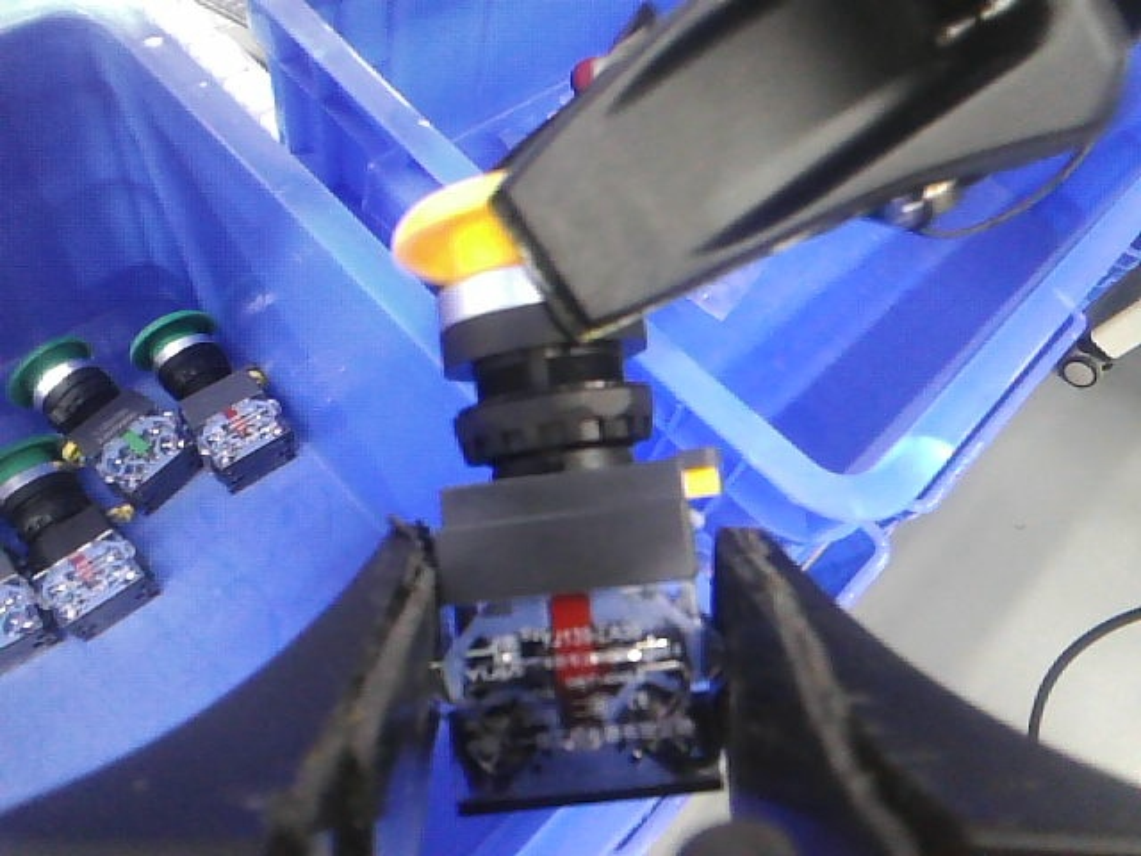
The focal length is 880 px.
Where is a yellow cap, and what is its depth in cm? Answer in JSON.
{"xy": [450, 239], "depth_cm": 11.7}
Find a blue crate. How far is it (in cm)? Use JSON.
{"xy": [849, 370], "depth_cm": 50.3}
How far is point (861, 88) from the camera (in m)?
0.11
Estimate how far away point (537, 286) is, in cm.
11.4
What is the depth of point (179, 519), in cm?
37.9
